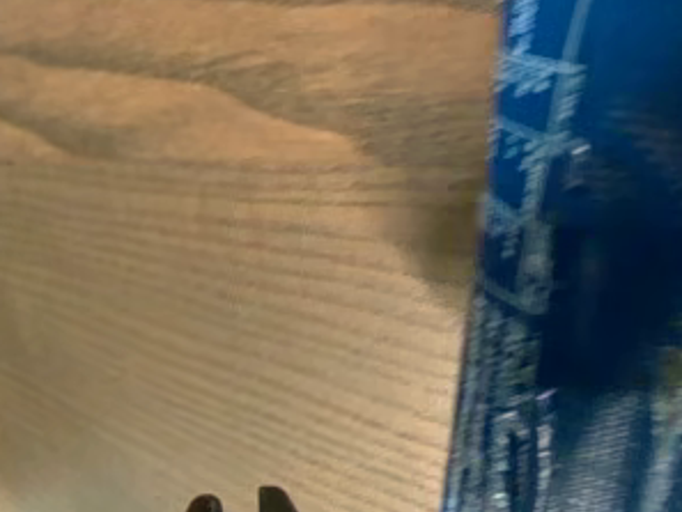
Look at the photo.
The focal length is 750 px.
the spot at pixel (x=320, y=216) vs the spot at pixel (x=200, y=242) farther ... spot at pixel (x=200, y=242)
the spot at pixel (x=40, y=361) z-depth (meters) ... 0.211
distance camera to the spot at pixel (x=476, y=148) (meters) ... 0.106
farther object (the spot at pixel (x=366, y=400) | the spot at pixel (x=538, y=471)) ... spot at pixel (x=366, y=400)
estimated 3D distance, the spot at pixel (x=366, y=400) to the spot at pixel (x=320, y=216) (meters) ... 0.034
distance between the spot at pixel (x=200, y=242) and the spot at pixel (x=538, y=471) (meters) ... 0.084
